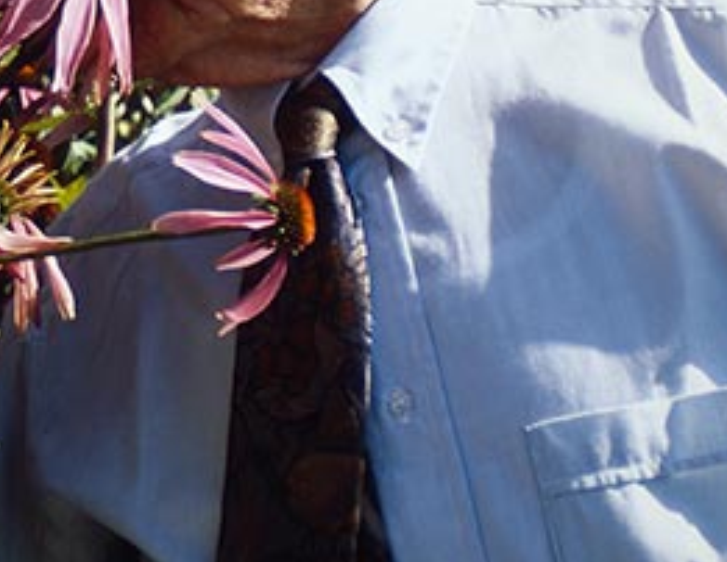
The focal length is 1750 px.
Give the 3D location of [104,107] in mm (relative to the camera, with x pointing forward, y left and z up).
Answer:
(1583, 236, 158)

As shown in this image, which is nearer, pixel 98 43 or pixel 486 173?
pixel 98 43

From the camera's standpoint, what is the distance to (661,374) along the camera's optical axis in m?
1.32

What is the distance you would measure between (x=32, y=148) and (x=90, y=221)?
0.33 feet

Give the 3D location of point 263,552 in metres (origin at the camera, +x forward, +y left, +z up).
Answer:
(1.29, 0.07, -0.20)

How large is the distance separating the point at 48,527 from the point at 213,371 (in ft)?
0.64

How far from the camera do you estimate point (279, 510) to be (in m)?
1.30

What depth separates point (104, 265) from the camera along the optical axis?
1.55 metres

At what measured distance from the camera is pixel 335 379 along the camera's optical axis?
4.25ft

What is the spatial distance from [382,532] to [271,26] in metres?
0.39

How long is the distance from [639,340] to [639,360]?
0.02 meters

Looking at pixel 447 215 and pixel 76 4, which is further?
pixel 447 215

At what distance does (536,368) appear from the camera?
131cm

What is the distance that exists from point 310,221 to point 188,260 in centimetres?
32

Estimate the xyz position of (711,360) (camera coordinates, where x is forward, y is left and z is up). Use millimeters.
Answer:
(1321, -258, -58)

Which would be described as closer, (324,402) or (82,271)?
(324,402)

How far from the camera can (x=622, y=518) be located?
4.20ft

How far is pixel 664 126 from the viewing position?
136cm

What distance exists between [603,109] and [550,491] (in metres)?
0.30

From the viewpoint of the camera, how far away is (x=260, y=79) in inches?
54.6

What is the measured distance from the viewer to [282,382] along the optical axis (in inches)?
52.2
